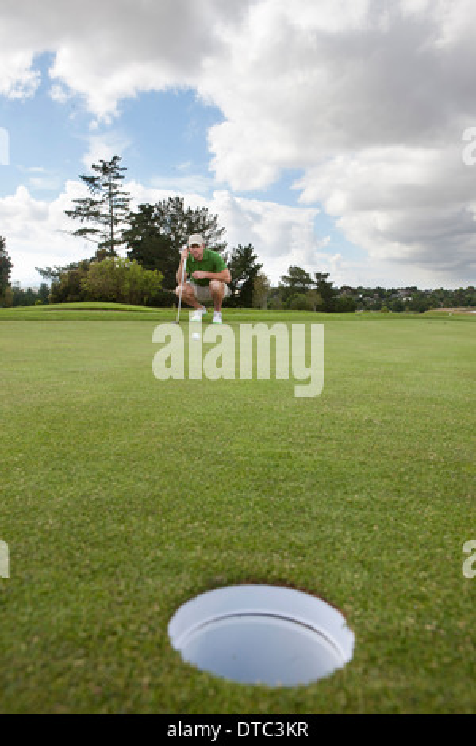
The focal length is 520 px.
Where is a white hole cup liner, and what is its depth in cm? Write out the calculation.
Position in the image: (262, 635)
Endpoints: (168, 627), (353, 643)
Size in the image = √((353 − 168)² + (643 − 627)²) = 186 px
Physical size ≈ 10.8 cm
Distance = focal length × physical size / size in the image = 520 × 10.8 / 186 = 30.2 cm
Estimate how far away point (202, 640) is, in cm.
30.3
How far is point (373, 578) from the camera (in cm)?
30.0
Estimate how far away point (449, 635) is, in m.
0.276
